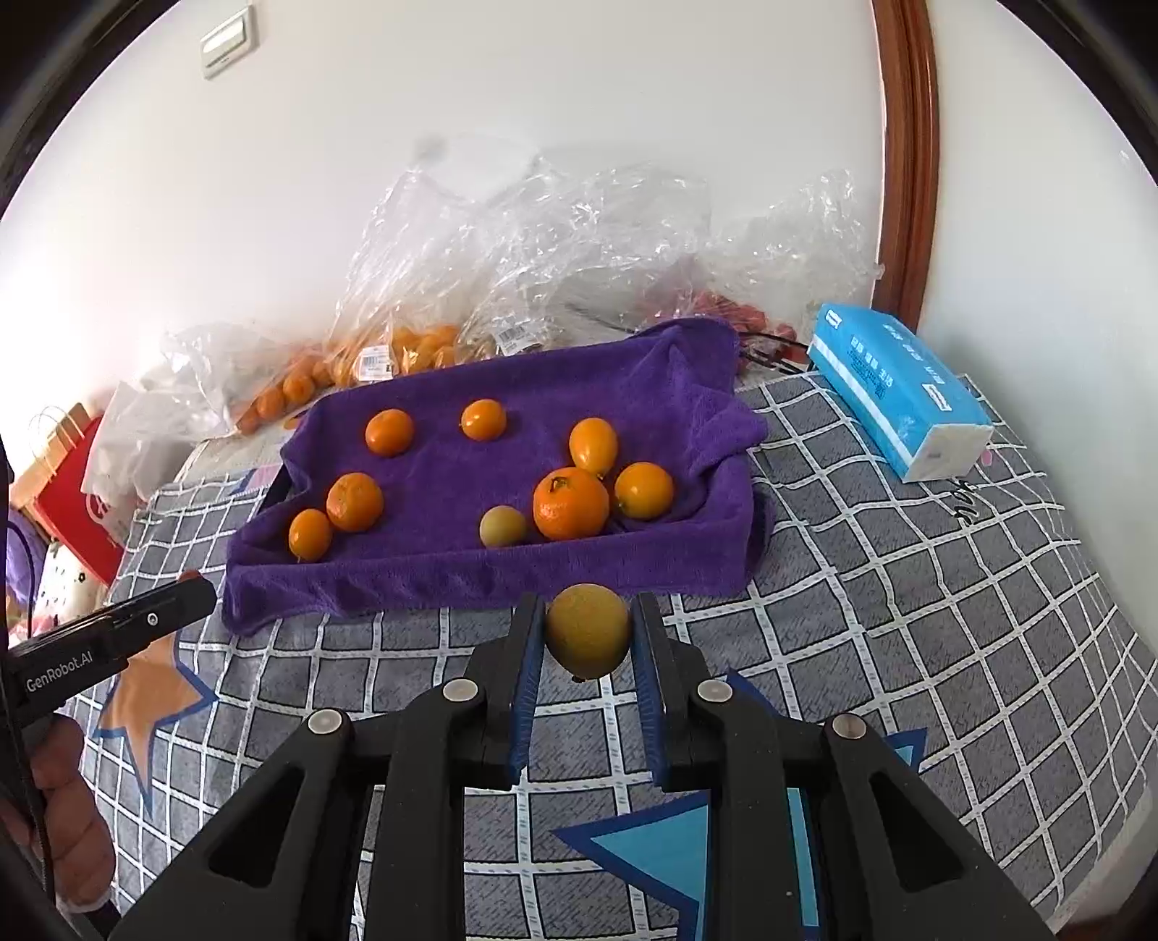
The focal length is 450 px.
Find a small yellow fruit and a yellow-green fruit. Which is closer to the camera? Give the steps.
Small yellow fruit: at (500, 527), depth ≈ 24.7 cm
Yellow-green fruit: at (588, 622), depth ≈ 10.4 cm
Compare the depths: 10.4 < 24.7
Closer: yellow-green fruit
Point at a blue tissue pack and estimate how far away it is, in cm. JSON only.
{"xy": [931, 429], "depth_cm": 21.5}
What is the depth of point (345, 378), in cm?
44.3
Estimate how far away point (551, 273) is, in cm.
35.3
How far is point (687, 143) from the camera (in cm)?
36.8
